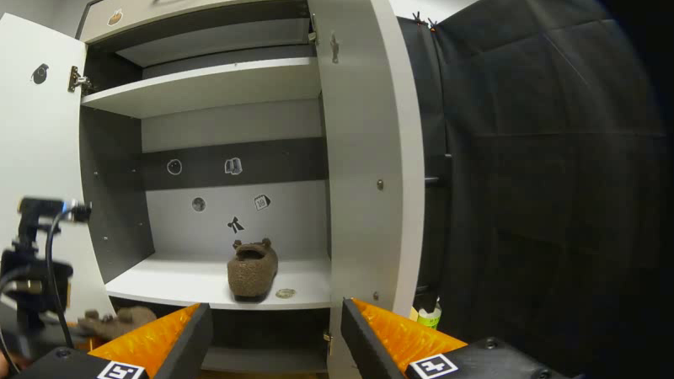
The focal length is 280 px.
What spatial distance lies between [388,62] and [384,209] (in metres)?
0.111

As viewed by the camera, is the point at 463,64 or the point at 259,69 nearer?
the point at 259,69

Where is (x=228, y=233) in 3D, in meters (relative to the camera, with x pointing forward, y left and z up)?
(0.683, 0.290, -0.140)

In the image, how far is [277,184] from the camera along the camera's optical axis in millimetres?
695

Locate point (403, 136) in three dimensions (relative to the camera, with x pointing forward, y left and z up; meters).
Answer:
(0.155, -0.041, 0.035)

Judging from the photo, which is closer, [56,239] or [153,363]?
[153,363]

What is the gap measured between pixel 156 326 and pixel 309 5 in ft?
1.722

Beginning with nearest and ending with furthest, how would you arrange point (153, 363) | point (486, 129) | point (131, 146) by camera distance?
point (153, 363) → point (131, 146) → point (486, 129)

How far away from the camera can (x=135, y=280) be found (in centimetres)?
44.2

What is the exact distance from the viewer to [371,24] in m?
0.156

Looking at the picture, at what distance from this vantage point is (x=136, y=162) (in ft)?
1.879

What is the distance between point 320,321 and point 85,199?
65.1cm

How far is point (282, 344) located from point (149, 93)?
2.262 ft

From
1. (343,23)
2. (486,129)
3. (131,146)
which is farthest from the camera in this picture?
(486,129)

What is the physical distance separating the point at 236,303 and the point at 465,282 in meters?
1.016

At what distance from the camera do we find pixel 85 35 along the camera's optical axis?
0.878 ft

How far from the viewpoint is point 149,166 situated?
620 mm

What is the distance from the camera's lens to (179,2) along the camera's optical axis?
0.315 m

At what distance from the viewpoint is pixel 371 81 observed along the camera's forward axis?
18.6cm

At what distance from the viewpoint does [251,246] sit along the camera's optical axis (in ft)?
1.670

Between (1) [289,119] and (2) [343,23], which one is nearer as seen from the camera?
(2) [343,23]

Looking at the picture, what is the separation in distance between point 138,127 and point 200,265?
0.470 m

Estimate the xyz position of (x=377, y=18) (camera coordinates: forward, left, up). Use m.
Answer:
(0.145, -0.036, 0.126)
